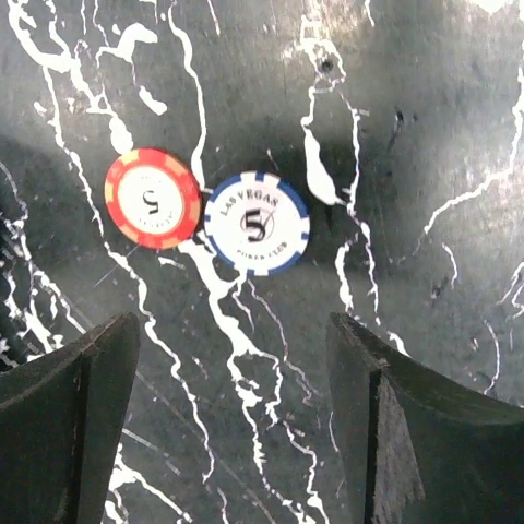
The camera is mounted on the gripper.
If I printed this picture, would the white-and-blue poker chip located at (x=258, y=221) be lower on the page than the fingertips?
No.
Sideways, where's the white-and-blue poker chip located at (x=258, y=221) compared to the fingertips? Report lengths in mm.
The side offset from the fingertips to the white-and-blue poker chip located at (x=258, y=221) works out to 10 millimetres right.
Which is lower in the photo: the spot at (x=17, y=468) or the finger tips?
The spot at (x=17, y=468) is lower in the photo.
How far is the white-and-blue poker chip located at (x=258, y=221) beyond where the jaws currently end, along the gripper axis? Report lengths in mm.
Depth-wise, along the approach, the white-and-blue poker chip located at (x=258, y=221) lies in front of the fingers by 42 millimetres.
